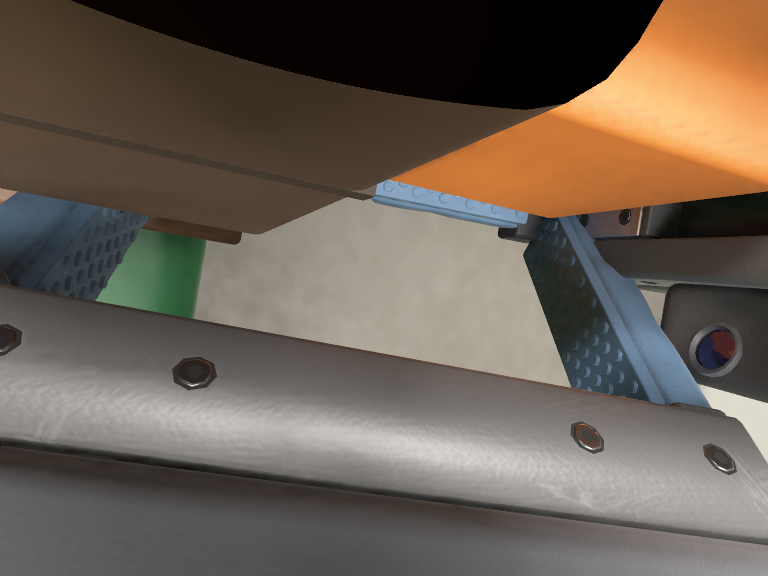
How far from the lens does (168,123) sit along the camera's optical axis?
2.8cm

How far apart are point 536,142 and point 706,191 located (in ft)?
0.12

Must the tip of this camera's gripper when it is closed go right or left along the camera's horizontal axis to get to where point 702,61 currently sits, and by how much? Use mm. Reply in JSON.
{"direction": "right", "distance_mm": 50}

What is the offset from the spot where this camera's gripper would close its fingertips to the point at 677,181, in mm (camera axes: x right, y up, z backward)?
(57, -10, 59)

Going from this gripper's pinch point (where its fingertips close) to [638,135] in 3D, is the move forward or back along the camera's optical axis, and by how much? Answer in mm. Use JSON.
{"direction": "back", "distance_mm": 77}

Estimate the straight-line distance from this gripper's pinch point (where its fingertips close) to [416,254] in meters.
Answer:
0.83

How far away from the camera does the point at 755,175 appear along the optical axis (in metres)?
0.08

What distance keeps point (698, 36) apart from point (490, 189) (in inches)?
2.05

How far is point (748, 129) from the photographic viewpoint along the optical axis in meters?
0.08

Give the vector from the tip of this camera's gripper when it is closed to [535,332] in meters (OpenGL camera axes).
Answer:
(0.324, -0.123, -0.928)

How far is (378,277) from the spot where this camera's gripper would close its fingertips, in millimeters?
803

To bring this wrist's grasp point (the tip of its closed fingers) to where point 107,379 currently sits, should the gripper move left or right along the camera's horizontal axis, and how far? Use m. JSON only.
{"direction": "left", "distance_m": 0.025}

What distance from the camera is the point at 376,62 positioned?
0.03 meters

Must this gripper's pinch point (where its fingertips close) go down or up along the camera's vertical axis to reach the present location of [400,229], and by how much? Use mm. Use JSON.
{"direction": "up", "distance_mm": 81}

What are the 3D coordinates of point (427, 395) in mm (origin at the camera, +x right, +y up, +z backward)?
(6, -14, -66)

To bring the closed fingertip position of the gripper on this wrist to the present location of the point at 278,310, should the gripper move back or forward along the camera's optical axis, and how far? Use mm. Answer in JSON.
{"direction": "forward", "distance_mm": 742}

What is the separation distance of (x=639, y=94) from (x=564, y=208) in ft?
0.19

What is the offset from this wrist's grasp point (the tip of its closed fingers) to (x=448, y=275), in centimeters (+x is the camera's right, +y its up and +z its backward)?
(13.1, -0.4, -85.2)

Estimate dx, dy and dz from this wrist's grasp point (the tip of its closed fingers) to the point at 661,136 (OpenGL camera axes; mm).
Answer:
(45, -7, 76)

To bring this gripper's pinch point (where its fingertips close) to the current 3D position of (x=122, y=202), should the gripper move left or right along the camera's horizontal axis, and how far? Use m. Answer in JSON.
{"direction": "left", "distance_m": 0.035}
